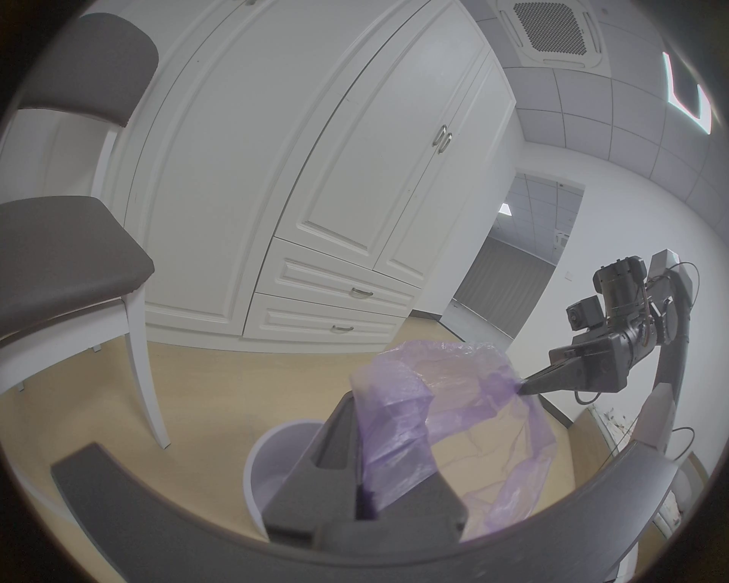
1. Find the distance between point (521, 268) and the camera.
5.083 m
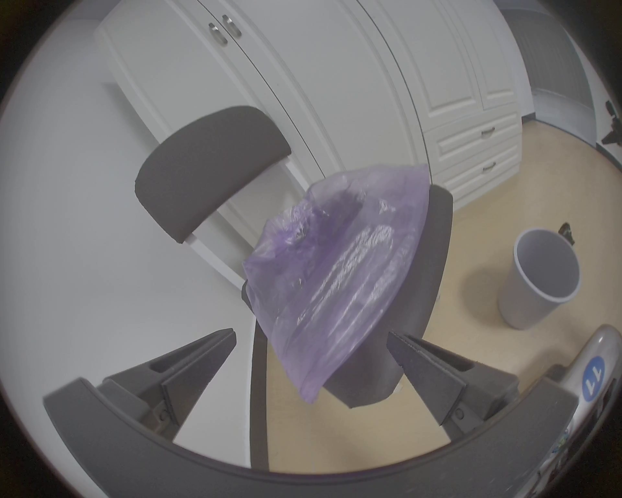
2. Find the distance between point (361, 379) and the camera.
0.134 m
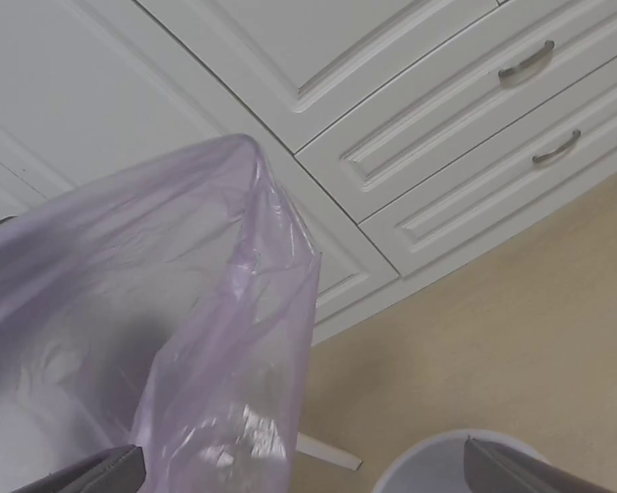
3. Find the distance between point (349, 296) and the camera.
0.783 m
